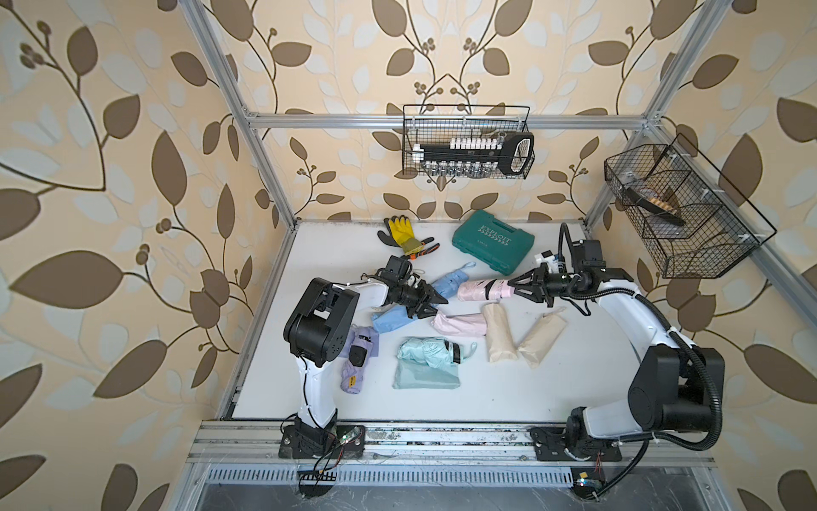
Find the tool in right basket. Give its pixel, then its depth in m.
(653, 205), 0.755 m
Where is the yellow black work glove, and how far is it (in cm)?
(399, 233), 115.9 cm
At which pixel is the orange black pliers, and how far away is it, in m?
(424, 242), 1.147 m
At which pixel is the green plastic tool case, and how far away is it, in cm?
(479, 235), 112.5 cm
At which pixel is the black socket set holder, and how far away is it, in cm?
(510, 153), 85.3 cm
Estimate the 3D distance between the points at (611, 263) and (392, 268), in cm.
84.4
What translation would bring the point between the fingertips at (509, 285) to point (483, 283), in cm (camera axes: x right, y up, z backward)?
-6.2, 0.1, -3.8
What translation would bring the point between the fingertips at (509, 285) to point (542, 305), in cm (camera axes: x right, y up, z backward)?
6.8, -4.4, 4.9
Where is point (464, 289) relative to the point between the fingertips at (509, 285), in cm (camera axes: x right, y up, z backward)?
-11.2, -1.6, -5.4
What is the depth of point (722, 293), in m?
0.724
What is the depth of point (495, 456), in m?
0.746
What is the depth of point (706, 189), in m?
0.717
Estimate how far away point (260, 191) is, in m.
1.062
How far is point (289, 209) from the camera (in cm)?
121.2
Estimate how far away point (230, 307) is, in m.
0.896
